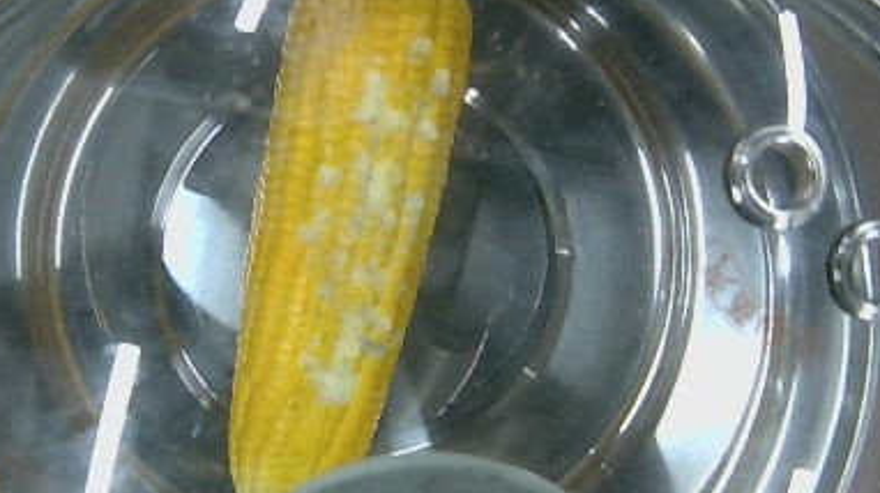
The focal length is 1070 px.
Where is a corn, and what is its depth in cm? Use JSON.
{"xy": [344, 238], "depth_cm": 28.1}
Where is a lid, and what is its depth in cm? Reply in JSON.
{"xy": [712, 376], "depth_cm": 27.9}
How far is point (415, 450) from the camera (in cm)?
31.7
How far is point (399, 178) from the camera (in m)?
0.279
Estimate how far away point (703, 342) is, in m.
0.280
